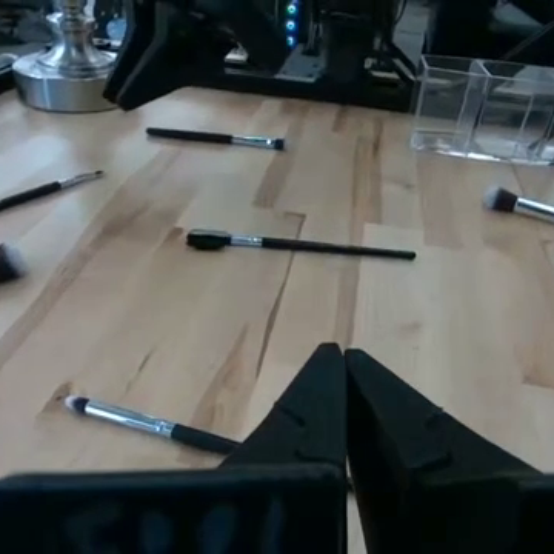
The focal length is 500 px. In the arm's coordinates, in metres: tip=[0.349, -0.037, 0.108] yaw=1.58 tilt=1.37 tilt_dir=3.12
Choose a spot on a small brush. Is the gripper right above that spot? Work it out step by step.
Small brush: at (136, 422)
Spot straight below the gripper: below the picture
Gap right in the picture ≈ -0.069 m
Gap up in the picture ≈ 0.063 m
Picture right, in the arm's axes = (cos(yaw), sin(yaw)) = (cos(1.58), sin(1.58)) = (-0.009, 1.000)
Picture up, in the arm's axes = (-sin(yaw), cos(yaw)) = (-1.000, -0.009)
Move = gap right × picture right + gap up × picture up = -0.069 × (-0.009, 1.000) + 0.063 × (-1.000, -0.009) = (-0.062, -0.070) m
New position = tip + move = (0.349, -0.037) + (-0.062, -0.070) = (0.287, -0.107) m
Distance to move = √((-0.062)² + (-0.070)²) = 0.094 m
Lined up (within 0.02 m)? 0.094 ≥ 0.02, so no
